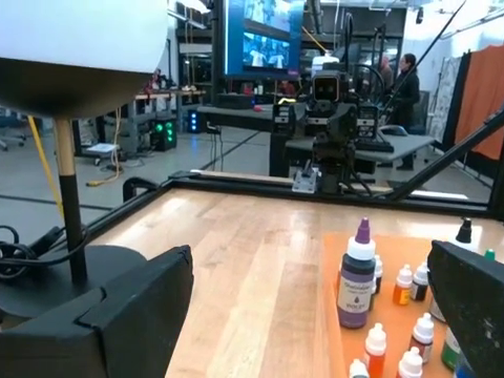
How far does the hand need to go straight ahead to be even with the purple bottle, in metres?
Approximately 0.202 m.

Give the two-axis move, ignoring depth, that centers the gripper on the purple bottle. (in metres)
Jog 0.074 m to the right and 0.148 m down.

